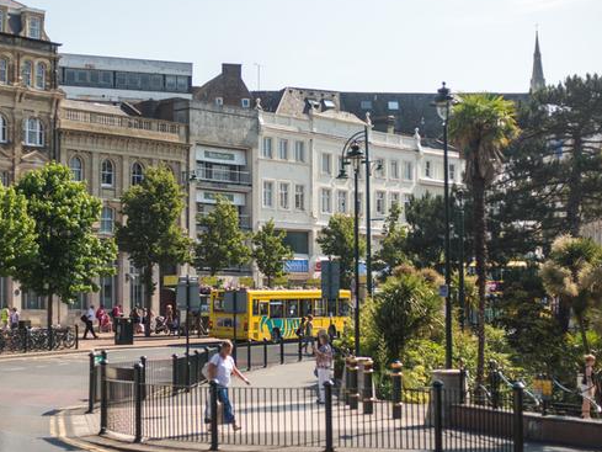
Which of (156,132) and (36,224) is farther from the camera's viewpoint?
(156,132)

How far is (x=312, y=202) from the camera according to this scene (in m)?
79.4

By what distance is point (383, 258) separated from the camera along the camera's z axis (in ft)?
235

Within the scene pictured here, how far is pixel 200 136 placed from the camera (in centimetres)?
7258

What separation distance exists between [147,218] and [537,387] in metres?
38.5

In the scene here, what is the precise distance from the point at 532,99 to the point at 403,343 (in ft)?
94.2

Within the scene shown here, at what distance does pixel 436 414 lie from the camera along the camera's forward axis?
636 inches

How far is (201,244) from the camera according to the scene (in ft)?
214

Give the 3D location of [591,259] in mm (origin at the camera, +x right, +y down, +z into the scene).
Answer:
(10326, 1186, 37276)

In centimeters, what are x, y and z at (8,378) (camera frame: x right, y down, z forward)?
(-911, 474, 3206)

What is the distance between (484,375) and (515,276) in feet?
81.0

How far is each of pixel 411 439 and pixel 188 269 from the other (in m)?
52.8

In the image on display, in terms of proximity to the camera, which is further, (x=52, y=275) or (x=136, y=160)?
(x=136, y=160)

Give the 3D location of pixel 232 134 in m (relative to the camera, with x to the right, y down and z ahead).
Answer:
(-4.94, -6.51, 74.57)

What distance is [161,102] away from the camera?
73.3 meters

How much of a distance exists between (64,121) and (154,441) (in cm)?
4863

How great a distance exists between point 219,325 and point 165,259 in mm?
10076

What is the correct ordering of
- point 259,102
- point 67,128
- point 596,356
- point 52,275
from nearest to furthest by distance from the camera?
point 596,356, point 52,275, point 67,128, point 259,102

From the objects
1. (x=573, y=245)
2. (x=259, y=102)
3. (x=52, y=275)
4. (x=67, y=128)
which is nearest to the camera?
(x=573, y=245)

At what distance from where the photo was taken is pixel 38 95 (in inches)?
2450

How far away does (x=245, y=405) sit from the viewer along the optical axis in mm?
22409

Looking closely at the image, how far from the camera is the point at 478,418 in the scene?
61.5 feet

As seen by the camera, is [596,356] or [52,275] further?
[52,275]
